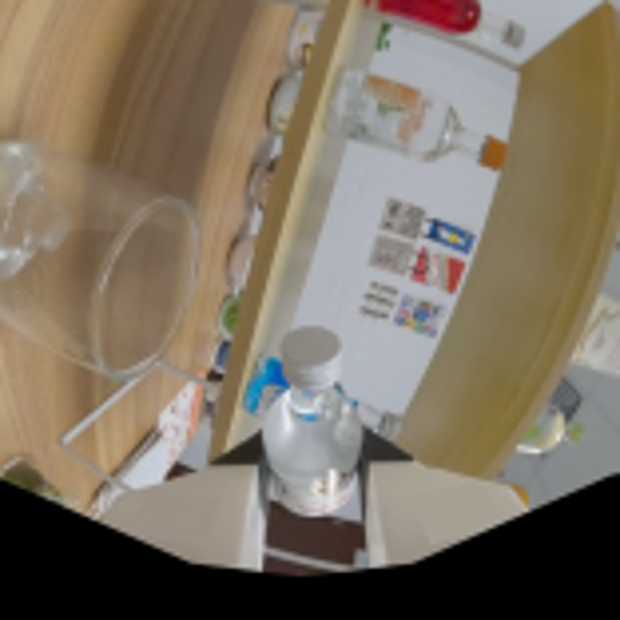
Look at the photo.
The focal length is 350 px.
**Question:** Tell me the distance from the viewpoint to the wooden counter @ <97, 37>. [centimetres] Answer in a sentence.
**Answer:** The wooden counter @ <97, 37> appears at a camera distance of 13 cm.

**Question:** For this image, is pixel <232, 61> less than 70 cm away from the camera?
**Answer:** Yep.

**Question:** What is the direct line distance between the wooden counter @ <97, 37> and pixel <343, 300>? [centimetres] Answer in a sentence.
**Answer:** The distance separating the wooden counter @ <97, 37> and pixel <343, 300> is roughly 196 cm.

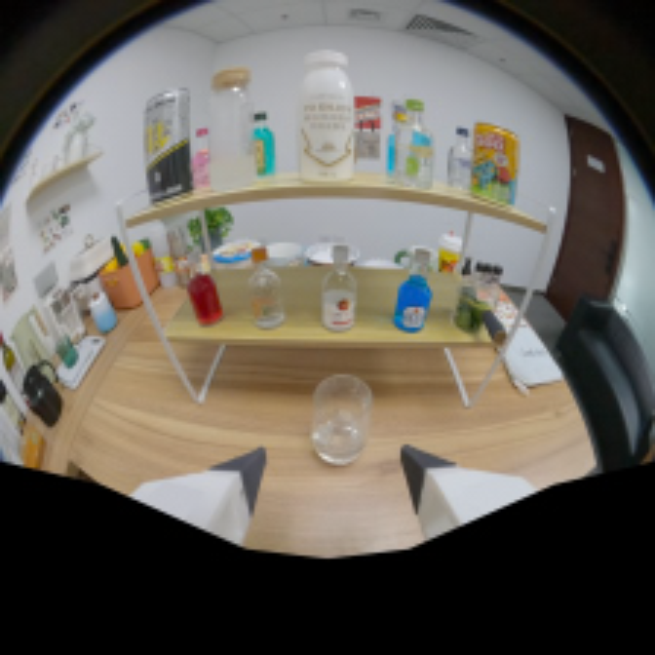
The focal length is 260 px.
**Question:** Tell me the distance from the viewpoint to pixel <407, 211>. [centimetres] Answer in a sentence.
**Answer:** Pixel <407, 211> appears at a camera distance of 185 cm.

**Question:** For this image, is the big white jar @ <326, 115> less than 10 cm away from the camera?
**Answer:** Nope.

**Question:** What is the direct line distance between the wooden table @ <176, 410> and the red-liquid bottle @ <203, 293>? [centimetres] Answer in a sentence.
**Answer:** The distance separating the wooden table @ <176, 410> and the red-liquid bottle @ <203, 293> is roughly 24 cm.

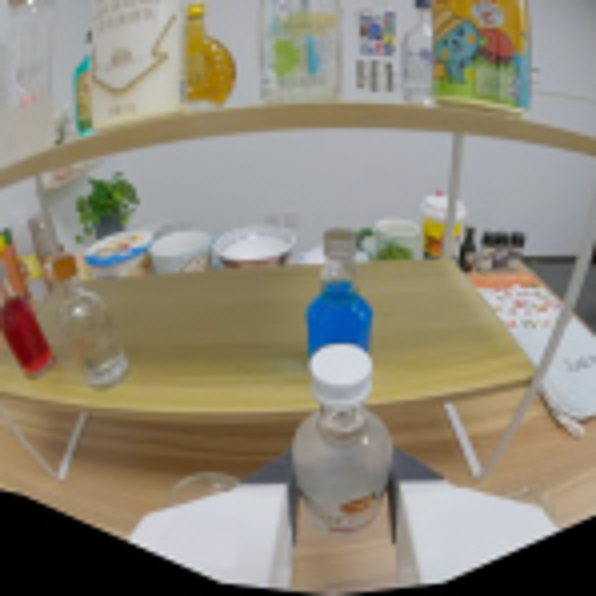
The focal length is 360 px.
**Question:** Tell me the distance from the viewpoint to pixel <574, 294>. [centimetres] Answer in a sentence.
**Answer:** Pixel <574, 294> appears at a camera distance of 16 cm.

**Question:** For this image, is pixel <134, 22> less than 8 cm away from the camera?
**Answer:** Nope.

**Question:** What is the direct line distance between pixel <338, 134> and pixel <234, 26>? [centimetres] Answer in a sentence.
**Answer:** The distance separating pixel <338, 134> and pixel <234, 26> is roughly 88 cm.

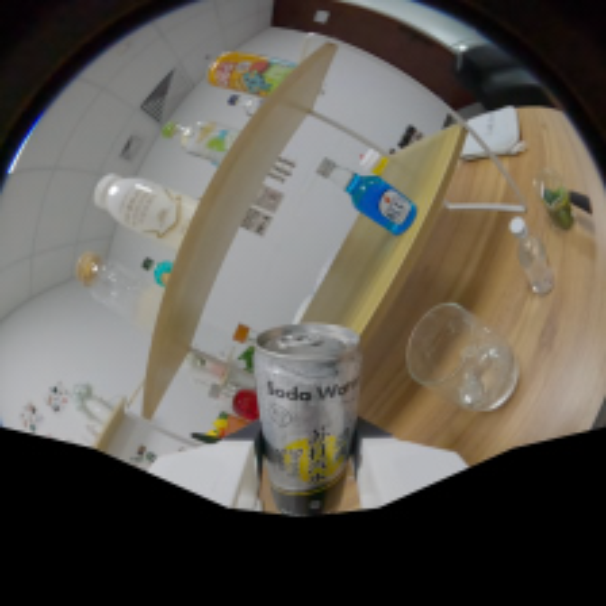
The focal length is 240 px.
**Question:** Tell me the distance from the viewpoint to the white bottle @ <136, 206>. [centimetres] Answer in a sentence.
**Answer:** The white bottle @ <136, 206> appears at a camera distance of 16 cm.

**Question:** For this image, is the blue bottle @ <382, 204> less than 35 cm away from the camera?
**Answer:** Yep.

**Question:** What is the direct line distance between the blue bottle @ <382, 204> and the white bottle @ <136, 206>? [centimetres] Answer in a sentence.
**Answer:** The distance separating the blue bottle @ <382, 204> and the white bottle @ <136, 206> is roughly 22 cm.

